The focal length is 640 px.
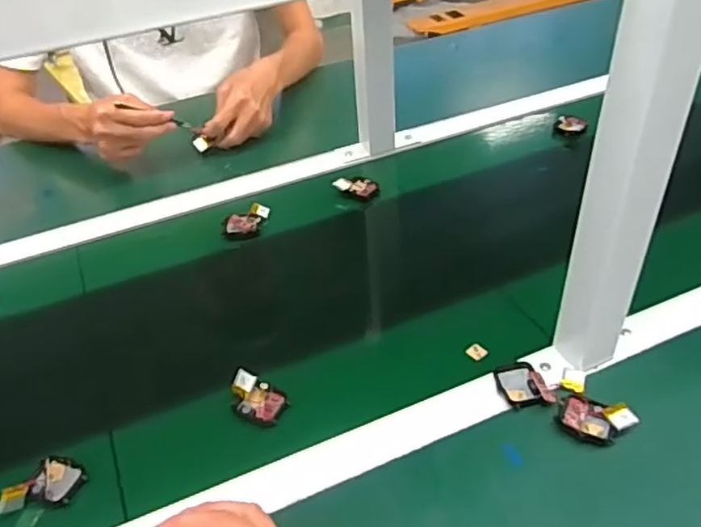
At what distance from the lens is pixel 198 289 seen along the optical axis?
1175mm

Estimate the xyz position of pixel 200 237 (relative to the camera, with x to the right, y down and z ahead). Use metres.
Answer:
(-0.180, -0.031, 0.762)

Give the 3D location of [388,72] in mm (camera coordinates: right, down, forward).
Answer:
(48, -243, 807)

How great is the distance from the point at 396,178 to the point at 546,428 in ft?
1.529

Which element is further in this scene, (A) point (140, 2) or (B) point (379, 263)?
(B) point (379, 263)

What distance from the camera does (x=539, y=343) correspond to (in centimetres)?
60.6

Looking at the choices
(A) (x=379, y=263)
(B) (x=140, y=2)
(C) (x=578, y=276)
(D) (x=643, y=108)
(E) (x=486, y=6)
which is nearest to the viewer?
(B) (x=140, y=2)

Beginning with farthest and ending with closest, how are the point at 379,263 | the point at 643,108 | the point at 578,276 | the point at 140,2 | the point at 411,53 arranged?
the point at 411,53 > the point at 379,263 > the point at 578,276 > the point at 643,108 > the point at 140,2

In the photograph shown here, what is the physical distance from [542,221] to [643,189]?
41.9 cm

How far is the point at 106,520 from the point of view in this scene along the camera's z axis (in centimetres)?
50.3

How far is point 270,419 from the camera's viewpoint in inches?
21.81

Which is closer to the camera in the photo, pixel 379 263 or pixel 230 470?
pixel 230 470

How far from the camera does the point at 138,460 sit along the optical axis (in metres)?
0.537

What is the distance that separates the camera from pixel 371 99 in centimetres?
82.1

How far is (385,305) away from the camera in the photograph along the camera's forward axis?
103.4cm

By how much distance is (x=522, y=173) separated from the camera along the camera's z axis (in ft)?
2.818

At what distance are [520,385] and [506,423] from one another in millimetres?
39

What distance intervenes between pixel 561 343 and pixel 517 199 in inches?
13.56

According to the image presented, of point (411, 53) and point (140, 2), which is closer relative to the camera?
point (140, 2)

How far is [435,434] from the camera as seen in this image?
1.733ft

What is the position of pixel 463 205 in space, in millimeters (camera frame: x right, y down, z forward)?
(163, -84, 919)

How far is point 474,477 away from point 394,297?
0.530m

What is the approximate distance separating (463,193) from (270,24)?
0.487m
